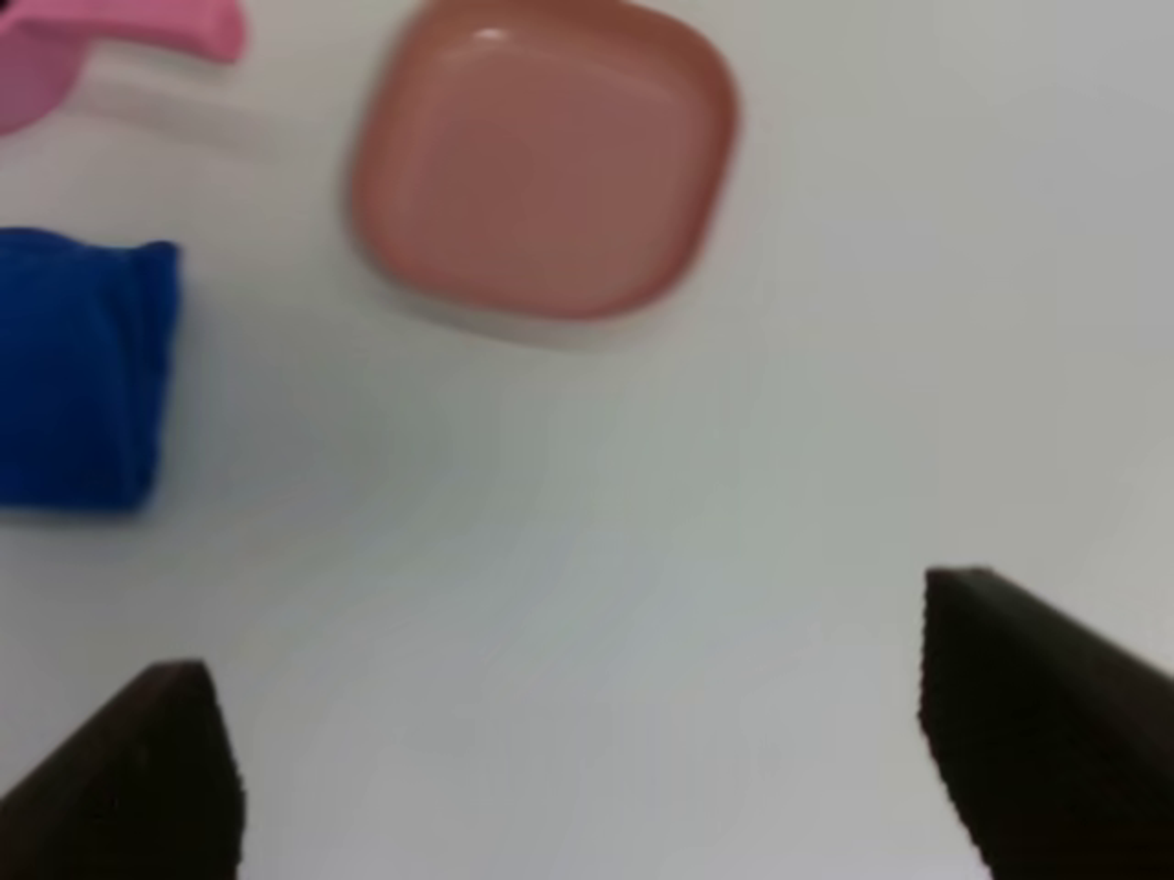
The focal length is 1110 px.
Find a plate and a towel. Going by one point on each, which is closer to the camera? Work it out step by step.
Plate: at (545, 165), depth: about 43.8 cm
Towel: at (79, 367), depth: about 38.1 cm
Depths: 38.1 < 43.8
Closer: towel
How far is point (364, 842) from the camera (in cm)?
35.0
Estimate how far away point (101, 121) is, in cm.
42.4
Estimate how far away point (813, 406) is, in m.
0.413
